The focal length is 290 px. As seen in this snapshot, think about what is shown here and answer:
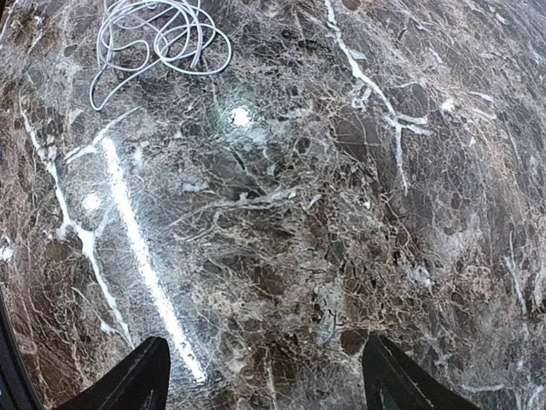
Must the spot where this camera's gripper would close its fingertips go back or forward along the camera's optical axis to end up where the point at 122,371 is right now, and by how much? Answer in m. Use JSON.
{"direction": "back", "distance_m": 0.027}

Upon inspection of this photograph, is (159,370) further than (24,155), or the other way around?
(24,155)

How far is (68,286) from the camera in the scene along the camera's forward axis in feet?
0.54

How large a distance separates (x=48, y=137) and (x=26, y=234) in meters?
0.08

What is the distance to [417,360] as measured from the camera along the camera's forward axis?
0.470ft

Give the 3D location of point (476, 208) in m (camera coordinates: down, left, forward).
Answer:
(0.002, -0.139, 0.158)

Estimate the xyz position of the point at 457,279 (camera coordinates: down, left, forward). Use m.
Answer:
(0.046, -0.119, 0.151)

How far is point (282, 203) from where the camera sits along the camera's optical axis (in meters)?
0.17

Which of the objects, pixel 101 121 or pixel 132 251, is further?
pixel 101 121

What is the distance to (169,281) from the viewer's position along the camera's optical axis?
163 millimetres

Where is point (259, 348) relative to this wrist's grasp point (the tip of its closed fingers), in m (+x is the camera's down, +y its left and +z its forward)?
(0.029, 0.003, 0.059)

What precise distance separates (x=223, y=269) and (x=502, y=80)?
26.5cm

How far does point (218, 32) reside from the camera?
196 millimetres

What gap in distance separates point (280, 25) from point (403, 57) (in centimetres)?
9.6

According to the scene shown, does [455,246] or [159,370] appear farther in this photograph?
[455,246]

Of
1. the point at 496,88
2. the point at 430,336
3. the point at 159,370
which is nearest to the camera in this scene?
the point at 159,370

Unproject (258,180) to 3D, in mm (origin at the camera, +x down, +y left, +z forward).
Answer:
(-15, 4, 171)

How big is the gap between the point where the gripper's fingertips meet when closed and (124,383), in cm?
4.9

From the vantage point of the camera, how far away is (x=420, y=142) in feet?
0.55

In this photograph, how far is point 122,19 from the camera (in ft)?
0.69

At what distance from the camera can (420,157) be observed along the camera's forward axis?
0.17 metres

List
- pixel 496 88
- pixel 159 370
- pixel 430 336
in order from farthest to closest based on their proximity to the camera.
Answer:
pixel 496 88
pixel 430 336
pixel 159 370

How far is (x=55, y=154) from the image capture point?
0.19 m

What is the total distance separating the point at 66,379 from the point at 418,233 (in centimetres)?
26.1

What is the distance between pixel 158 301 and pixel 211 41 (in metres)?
0.18

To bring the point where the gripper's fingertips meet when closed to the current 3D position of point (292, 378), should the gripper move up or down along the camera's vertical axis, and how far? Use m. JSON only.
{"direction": "down", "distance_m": 0.047}
